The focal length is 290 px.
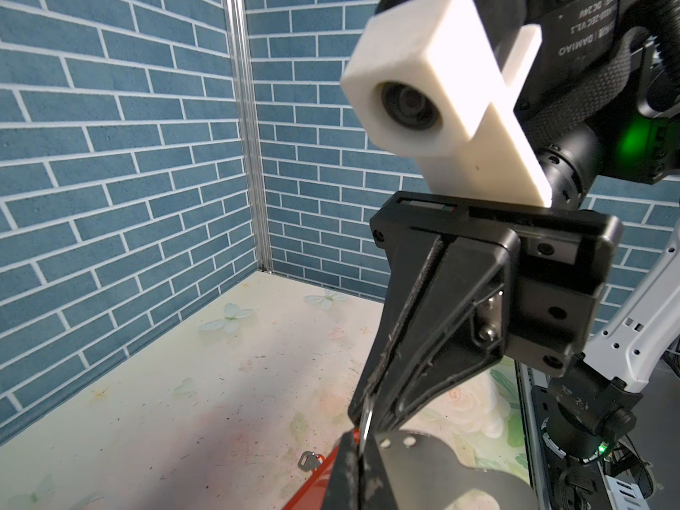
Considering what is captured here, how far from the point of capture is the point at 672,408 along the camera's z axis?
18.06 inches

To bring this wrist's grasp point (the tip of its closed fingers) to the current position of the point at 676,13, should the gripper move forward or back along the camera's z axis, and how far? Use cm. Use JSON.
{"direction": "forward", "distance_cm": 2.2}

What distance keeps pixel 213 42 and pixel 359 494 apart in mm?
820

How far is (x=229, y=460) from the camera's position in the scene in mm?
393

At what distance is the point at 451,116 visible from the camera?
0.067 m

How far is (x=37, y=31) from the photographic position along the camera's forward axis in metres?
0.425

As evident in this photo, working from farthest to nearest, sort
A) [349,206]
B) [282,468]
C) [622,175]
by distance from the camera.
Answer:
1. [349,206]
2. [282,468]
3. [622,175]

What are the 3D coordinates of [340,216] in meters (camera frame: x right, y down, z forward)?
(0.003, -0.091, 0.778)

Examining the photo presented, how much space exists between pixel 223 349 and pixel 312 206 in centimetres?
40.5

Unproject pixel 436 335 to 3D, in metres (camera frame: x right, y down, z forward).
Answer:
(0.032, 0.025, 0.091)

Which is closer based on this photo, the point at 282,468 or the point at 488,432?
the point at 282,468

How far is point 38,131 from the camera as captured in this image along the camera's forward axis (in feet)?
1.432

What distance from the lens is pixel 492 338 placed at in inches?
4.16

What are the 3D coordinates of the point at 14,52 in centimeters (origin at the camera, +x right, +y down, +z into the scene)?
(-40.9, -23.9, 40.9)

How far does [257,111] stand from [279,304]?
0.463m

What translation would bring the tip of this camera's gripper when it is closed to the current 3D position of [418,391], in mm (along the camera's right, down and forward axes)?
(26, -10, 14)

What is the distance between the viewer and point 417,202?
0.127 meters

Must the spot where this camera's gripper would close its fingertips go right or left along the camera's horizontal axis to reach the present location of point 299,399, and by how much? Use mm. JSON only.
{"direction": "left", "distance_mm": 73}

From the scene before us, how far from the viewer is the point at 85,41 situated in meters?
0.471

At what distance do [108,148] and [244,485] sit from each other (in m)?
0.540

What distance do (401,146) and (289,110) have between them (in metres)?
0.726

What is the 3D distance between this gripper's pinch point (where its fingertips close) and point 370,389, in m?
0.017

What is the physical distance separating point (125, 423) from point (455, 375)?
21.41 inches

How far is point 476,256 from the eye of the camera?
9.2 centimetres

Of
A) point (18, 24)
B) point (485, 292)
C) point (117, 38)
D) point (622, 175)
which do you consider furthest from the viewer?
point (117, 38)

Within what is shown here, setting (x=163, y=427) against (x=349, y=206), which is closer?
(x=163, y=427)

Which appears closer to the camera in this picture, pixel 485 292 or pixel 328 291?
pixel 485 292
